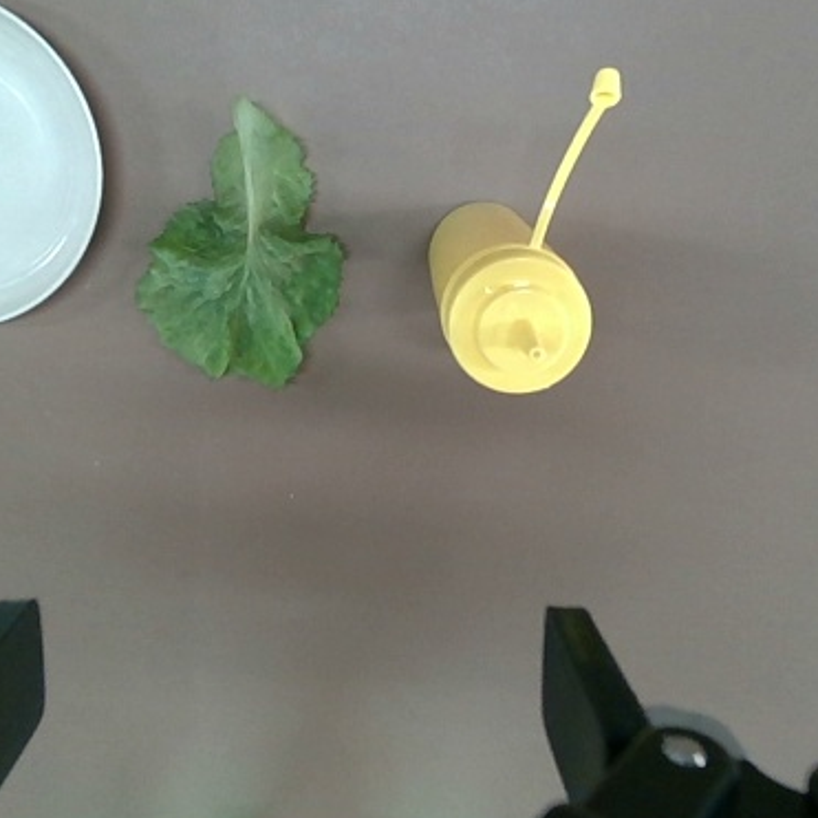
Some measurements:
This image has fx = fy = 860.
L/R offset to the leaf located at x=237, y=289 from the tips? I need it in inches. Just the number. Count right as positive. -2.3
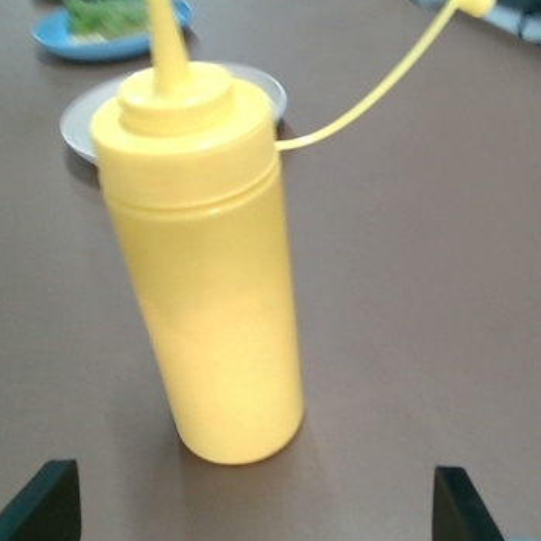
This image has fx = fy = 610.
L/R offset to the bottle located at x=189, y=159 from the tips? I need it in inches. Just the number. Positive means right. -0.9
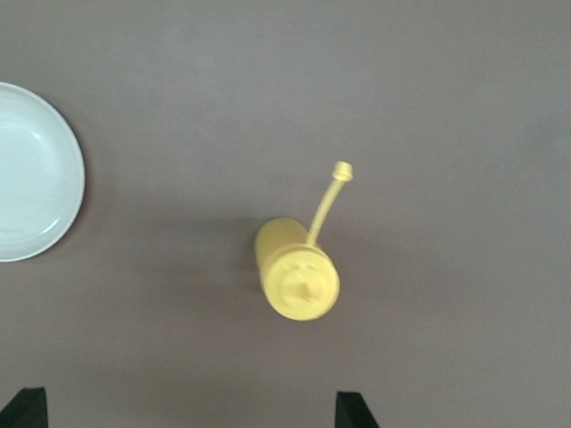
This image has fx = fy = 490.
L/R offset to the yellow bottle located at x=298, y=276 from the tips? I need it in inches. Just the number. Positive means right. +2.8
